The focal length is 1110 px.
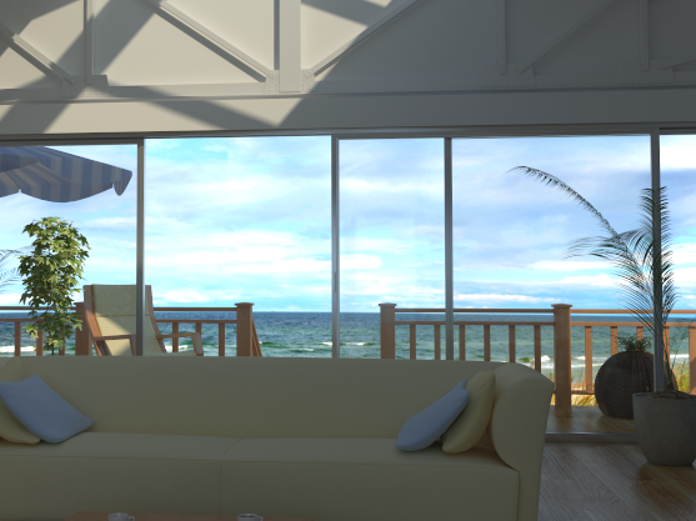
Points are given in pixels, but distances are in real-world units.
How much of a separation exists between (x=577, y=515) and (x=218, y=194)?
9.52 meters

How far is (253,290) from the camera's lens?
13.9 metres

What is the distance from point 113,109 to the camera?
23.9 ft

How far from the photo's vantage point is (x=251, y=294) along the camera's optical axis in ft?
45.5

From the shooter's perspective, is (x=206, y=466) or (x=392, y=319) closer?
(x=206, y=466)

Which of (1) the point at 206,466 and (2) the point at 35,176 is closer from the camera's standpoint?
(1) the point at 206,466

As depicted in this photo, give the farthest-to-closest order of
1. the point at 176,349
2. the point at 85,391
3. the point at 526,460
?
the point at 176,349
the point at 85,391
the point at 526,460

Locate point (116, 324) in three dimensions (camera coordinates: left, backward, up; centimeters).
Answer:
(156, -739, -43)

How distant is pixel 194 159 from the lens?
13807mm

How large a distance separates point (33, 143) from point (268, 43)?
1753 millimetres

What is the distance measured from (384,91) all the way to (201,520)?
4160 millimetres

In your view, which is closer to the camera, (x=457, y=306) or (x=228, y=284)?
(x=457, y=306)

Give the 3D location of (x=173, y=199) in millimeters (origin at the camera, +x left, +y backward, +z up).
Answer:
(2191, -13743, 767)

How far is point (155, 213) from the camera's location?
13700 mm

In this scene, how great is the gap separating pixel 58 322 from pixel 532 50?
11.5ft

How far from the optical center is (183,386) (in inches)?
190

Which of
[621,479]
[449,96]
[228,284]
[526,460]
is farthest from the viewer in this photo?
[228,284]

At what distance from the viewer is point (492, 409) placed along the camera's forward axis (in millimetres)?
4201

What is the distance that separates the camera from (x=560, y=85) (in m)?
7.20

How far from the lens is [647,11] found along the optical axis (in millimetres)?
7240

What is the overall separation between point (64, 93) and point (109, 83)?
1.03ft

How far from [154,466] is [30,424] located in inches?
20.9

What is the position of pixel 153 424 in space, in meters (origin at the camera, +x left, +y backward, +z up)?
(0.85, -4.78, -0.71)
